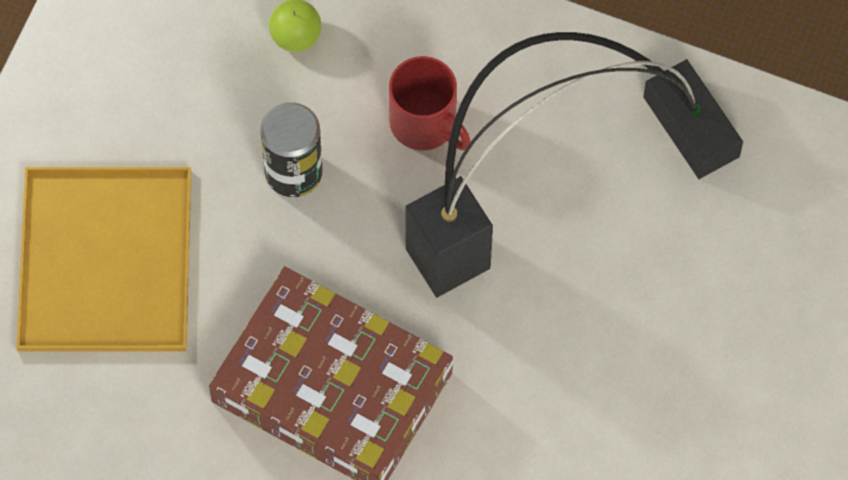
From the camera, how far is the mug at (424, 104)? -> I'd estimate 12.5 feet.
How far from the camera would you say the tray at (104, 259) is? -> The camera is 12.2 feet from the tray at (104, 259).
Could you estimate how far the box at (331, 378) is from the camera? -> The box at (331, 378) sits about 11.9 feet away.
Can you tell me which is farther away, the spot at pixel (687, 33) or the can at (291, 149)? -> The spot at pixel (687, 33) sits farther back.
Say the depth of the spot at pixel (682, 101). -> 12.2 feet or so.
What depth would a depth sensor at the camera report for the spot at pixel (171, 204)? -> Looks like 12.3 feet.
